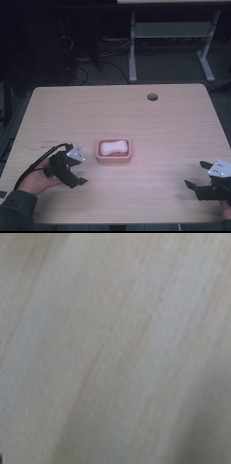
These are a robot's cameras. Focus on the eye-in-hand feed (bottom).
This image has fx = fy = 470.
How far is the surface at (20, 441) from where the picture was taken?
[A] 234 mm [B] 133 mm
B
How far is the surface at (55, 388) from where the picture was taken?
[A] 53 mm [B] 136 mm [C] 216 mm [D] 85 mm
B
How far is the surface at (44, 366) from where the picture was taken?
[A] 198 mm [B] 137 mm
B
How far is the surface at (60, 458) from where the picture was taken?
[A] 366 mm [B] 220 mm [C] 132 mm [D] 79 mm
C
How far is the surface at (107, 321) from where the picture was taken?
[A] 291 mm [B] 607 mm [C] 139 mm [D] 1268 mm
C
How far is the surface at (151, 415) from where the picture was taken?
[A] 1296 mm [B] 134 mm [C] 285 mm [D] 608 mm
B
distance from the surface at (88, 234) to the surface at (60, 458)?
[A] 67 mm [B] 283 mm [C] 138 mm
A
